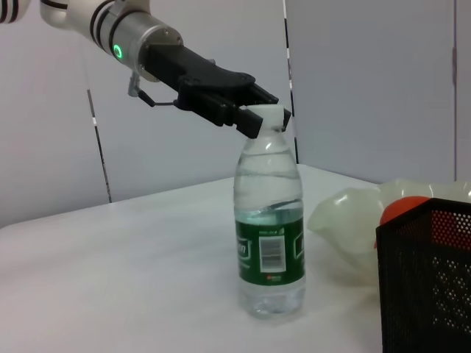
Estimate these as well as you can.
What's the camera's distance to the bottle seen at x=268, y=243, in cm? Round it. 37cm
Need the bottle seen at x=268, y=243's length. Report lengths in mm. 185mm
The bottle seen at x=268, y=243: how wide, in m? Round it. 0.06m
